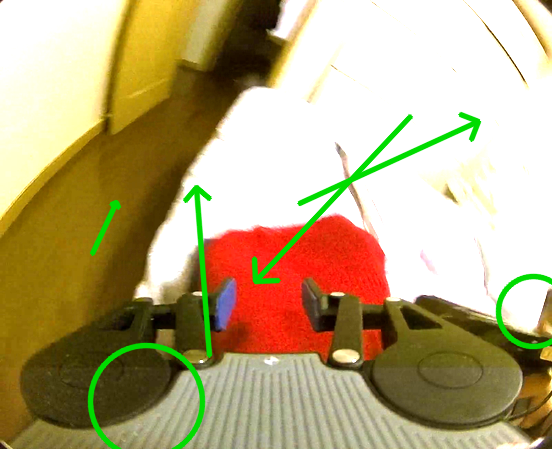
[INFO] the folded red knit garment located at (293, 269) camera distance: 0.9 feet.
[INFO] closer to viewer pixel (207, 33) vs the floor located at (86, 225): The floor located at (86, 225).
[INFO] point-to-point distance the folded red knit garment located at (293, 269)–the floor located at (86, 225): 3.4 feet.
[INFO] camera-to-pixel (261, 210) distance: 1.5 feet.
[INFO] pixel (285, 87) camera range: 5.9 feet.
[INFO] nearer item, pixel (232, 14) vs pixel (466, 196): Pixel (466, 196).
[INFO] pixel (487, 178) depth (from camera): 5.8 feet.
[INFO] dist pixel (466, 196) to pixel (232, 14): 10.0 feet.
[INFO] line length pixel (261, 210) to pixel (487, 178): 8.2 feet.
